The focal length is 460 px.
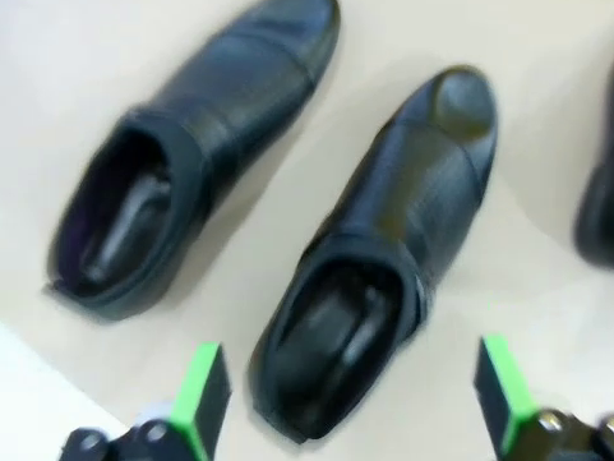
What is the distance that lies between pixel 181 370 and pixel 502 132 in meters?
0.299

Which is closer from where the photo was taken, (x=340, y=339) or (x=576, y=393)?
(x=340, y=339)

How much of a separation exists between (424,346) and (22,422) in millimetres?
338

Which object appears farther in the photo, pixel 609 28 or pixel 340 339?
pixel 609 28

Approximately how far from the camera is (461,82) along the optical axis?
0.981 feet

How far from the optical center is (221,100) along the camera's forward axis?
261 millimetres

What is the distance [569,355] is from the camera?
0.316 metres

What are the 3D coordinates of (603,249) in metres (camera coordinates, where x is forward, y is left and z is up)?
(0.284, -0.210, -0.015)

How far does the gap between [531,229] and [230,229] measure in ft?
0.731

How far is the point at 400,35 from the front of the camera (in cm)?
33.0

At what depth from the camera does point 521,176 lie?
32.4 cm

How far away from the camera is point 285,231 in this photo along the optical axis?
0.325 metres

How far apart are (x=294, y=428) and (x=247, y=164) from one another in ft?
0.517

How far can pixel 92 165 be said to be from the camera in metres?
0.251

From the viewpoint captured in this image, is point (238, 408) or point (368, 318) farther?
point (238, 408)

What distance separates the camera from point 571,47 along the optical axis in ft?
1.075

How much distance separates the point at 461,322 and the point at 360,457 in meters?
0.126

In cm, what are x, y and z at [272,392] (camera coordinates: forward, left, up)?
(23.3, 1.9, -8.5)

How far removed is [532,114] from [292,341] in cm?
25.1

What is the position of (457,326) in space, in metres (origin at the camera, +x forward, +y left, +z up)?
(0.320, -0.108, -0.070)

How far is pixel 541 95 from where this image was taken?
12.84 inches
